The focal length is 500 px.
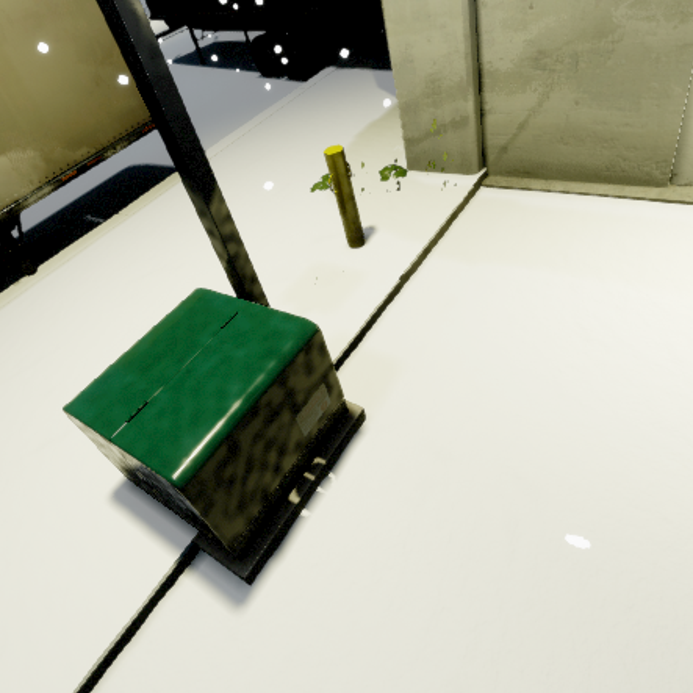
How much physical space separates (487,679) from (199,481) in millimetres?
1870

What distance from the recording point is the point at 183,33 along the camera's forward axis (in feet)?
68.3

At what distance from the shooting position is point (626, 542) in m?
3.15

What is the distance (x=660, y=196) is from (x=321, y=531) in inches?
190

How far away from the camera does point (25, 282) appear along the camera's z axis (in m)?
6.87

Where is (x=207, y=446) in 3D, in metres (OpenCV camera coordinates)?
(-0.81, 0.57, 2.90)

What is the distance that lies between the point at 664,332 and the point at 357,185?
4106 millimetres

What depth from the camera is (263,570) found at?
11.4 ft

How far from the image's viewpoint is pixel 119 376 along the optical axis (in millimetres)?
3478

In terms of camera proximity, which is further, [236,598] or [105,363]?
[105,363]

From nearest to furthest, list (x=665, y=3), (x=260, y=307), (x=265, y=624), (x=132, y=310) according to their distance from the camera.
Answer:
1. (x=265, y=624)
2. (x=260, y=307)
3. (x=665, y=3)
4. (x=132, y=310)

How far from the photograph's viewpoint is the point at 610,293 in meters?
4.56

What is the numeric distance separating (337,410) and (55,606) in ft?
7.71

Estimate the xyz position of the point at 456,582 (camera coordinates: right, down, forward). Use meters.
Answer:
(0.66, 1.42, 3.19)

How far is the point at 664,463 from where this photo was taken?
3.42 meters

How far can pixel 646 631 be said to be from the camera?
9.32 feet

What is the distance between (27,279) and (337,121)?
220 inches

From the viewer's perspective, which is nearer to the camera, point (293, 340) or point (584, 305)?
point (293, 340)

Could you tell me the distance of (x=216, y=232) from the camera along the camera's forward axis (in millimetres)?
3839

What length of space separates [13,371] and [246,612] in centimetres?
405

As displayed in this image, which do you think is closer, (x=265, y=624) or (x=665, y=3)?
(x=265, y=624)

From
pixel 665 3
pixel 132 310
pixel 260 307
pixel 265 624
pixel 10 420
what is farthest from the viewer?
pixel 132 310

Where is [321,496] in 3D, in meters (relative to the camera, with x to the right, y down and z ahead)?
(-0.19, 1.09, 3.77)
